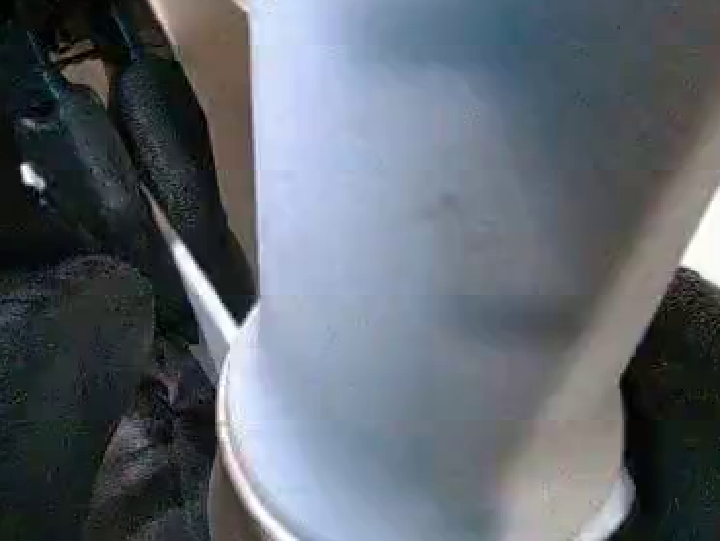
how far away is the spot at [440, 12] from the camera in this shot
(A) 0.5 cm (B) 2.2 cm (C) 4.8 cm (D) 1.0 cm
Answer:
(C) 4.8 cm
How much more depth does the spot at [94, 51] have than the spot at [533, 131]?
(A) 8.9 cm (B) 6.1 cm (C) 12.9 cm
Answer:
(C) 12.9 cm
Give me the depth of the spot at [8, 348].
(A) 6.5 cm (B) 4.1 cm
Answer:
(A) 6.5 cm
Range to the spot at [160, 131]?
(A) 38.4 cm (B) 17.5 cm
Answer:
(B) 17.5 cm
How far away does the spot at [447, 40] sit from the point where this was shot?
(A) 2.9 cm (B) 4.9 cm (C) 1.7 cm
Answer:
(B) 4.9 cm
